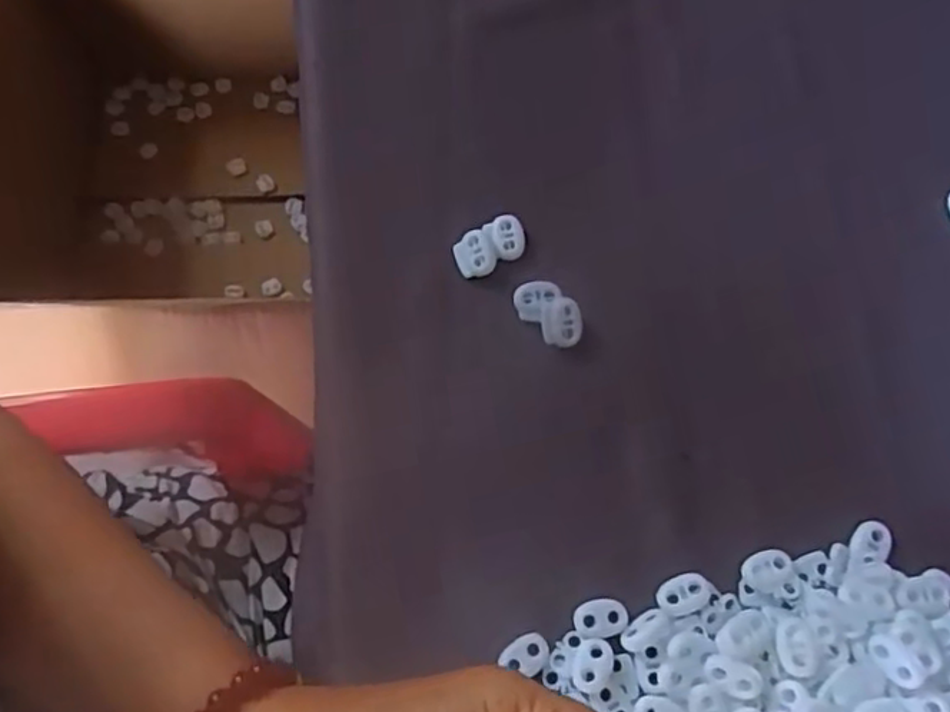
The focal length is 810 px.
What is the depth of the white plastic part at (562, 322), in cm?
37.4
